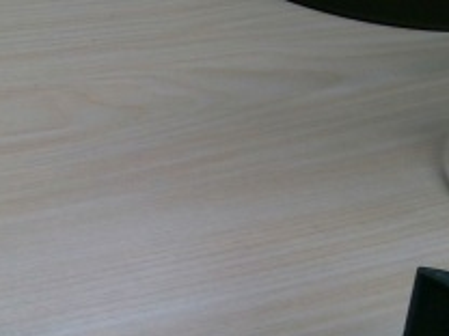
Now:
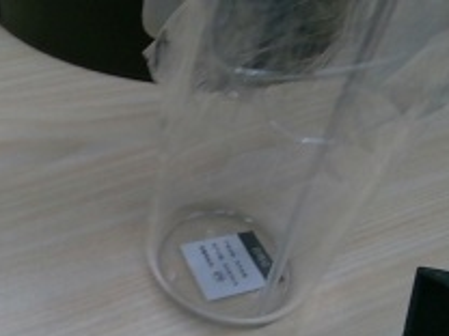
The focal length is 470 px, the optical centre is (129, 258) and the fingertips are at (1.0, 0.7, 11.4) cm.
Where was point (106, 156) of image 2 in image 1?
[369, 87]
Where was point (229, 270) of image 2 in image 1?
out of view
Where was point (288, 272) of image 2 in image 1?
out of view
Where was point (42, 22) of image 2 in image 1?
out of view
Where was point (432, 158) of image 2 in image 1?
out of view
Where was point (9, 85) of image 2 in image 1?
[254, 23]
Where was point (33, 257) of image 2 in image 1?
[330, 167]
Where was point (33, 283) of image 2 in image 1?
[337, 188]
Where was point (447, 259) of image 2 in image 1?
out of view
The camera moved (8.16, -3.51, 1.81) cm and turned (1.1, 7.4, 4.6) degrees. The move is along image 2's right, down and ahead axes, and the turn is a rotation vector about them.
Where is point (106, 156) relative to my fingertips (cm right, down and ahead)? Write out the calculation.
In image 1: (369, 87)
Lens distortion: small
With the camera's turn undone = (369, 87) rotated by (-1.1, -7.4, -4.6) degrees = (283, 91)
Disparity in x = 283 - 106 = 177 px
Pixels from centre = 283 - 129 = 154 px
Depth = (focal length · move right - pixels from centre · move ahead) / disparity = (470 · 8.16 - 154 · 1.81) / 177 = (3835.2 - 278.74) / 177 = 3556.46 / 177 = 20.1 cm
Right of the camera = (x - centre x) · depth / focal length = (106 - 129) · 20.1 / 470 = -1.0 cm
Down from the camera = (y - centre y) · depth / focal length = (156 - 258) · 20.1 / 470 = -4.4 cm
From the fingertips = (right, down, depth) - fingertips = (-1.0, -4.4, 20.1) - (1.0, 0.7, 11.4) = (-2.0, -5.1, 8.7) cm
Between the fingers? no
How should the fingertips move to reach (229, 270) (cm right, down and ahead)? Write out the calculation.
In image 1: out of view, so can't triangulate
Estimated depth ≈ 15.5 cm
Right of the camera = (x - centre x) · depth / focal length = (229 - 129) · 15.5 / 470 = 3.3 cm
Down from the camera = (y - centre y) · depth / focal length = (270 - 258) · 15.5 / 470 = 0.4 cm
From the fingertips = (right, down, depth) - fingertips = (3.3, 0.4, 15.5) - (1.0, 0.7, 11.4) = (2.3, -0.3, 4.1) cm
Between the fingers? no
